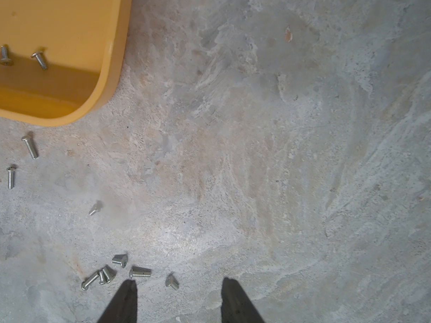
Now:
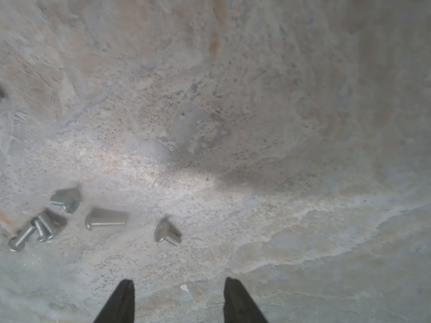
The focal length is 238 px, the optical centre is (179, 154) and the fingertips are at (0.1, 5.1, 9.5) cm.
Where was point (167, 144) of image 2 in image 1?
[176, 235]
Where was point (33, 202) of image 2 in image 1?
[100, 261]
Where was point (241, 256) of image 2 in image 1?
[211, 298]
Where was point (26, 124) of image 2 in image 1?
[108, 220]
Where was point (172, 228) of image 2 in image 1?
[174, 279]
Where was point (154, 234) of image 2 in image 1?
[164, 283]
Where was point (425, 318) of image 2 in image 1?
out of view
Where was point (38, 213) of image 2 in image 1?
[101, 267]
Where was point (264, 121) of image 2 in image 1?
[220, 228]
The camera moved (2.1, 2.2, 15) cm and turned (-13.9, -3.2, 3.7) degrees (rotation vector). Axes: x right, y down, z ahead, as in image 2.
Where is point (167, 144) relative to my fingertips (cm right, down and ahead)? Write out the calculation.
Same point in image 1: (176, 235)
Lens distortion: small, but non-square pixels can throw off triangulation
Depth: about 12.3 cm
Right of the camera = (x - centre x) * depth / focal length = (167 - 179) * 12.3 / 238 = -0.6 cm
Down from the camera = (y - centre y) * depth / focal length = (144 - 154) * 12.3 / 238 = -0.5 cm
Offset = (right, down, depth) - fingertips = (-0.6, -0.5, 12.3) - (0.1, 5.1, 9.5) = (-0.7, -5.6, 2.8) cm
Would closing now pinch that exact spot? no
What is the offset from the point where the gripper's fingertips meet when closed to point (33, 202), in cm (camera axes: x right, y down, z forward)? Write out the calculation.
Same point in image 1: (100, 261)
Lens distortion: small
Without the rotation = (100, 261) rotated by (13.9, 3.2, -3.7) degrees = (124, 200)
Shift in x = 124 - 33 = 91 px
Pixels from centre = 124 - 179 = -55 px
Depth = (focal length * move right - pixels from centre * move ahead) / shift = (238 * 2.1 - (-55) * 15) / 91 = (499.8 - (-825)) / 91 = 1324.8 / 91 = 14.6 cm
Right of the camera: about -9.0 cm
Down from the camera: about 2.7 cm
Offset = (right, down, depth) - fingertips = (-9.0, 2.7, 14.6) - (0.1, 5.1, 9.5) = (-9.1, -2.4, 5.1) cm
Would closing now pinch that exact spot? no
